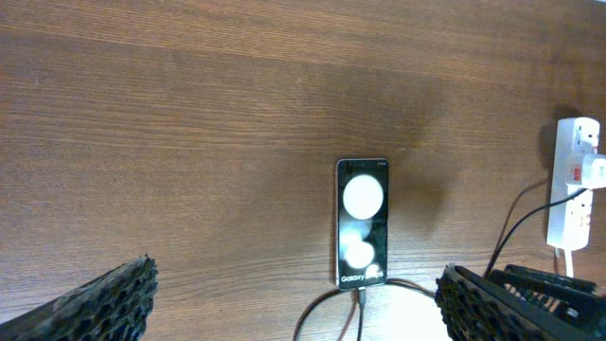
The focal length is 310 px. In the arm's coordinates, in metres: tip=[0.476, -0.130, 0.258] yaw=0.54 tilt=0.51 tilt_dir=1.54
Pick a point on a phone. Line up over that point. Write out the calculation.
Phone: at (363, 173)
Going straight down, the gripper lands at: (234, 193)
Offset right in the picture ≈ 0.156 m
Offset up in the picture ≈ 0.023 m
Picture right, in the arm's axes = (cos(yaw), sin(yaw)) = (cos(0.54), sin(0.54)) = (0.858, 0.514)
Picture up, in the arm's axes = (-sin(yaw), cos(yaw)) = (-0.514, 0.858)
Move = offset right × picture right + offset up × picture up = 0.156 × (0.858, 0.514) + 0.023 × (-0.514, 0.858) = (0.122, 0.100) m
Target = tip + move = (0.476, -0.130) + (0.122, 0.100) = (0.598, -0.030) m
Length of the move = √(0.122² + 0.100²) = 0.158 m
Already lined up (within 0.02 m)? 0.158 ≥ 0.02, so no
